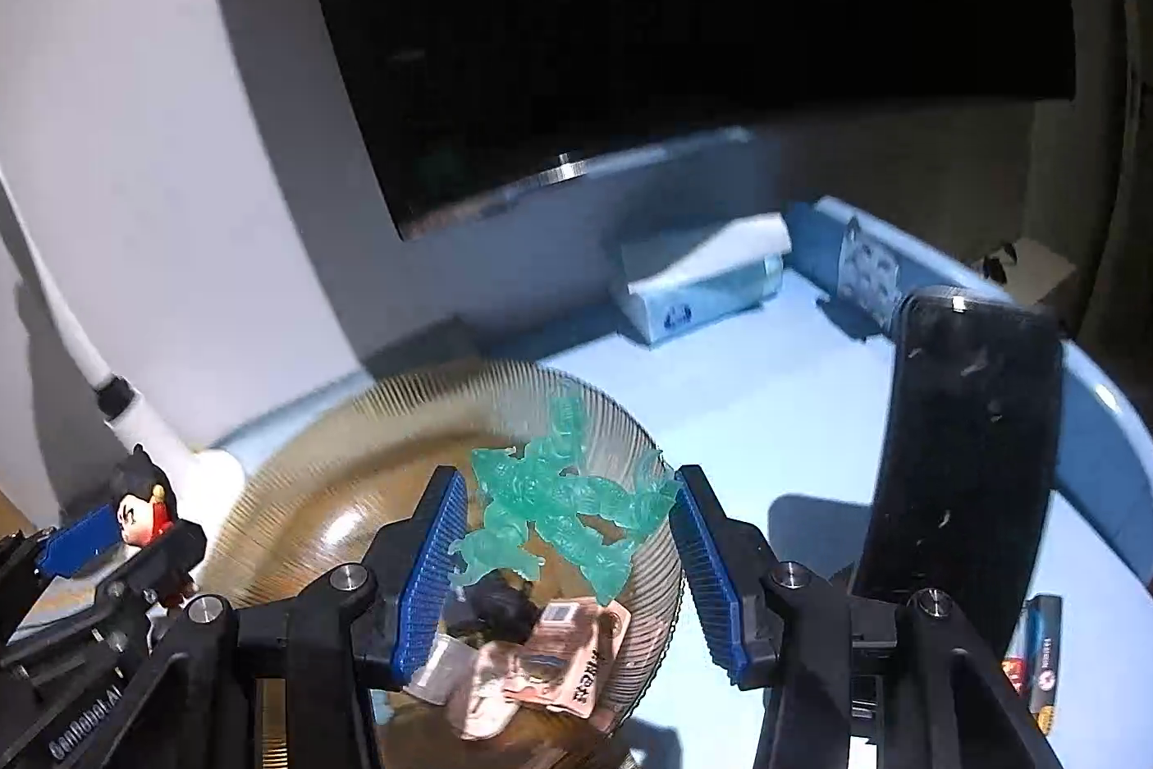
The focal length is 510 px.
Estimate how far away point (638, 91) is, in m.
0.27
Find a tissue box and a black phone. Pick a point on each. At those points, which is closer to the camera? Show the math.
Tissue box: at (682, 280), depth ~ 38.0 cm
Black phone: at (965, 479), depth ~ 13.0 cm
Depths: 13.0 < 38.0
Closer to the camera: black phone
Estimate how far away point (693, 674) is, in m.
0.20
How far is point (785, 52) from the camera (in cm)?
28.0
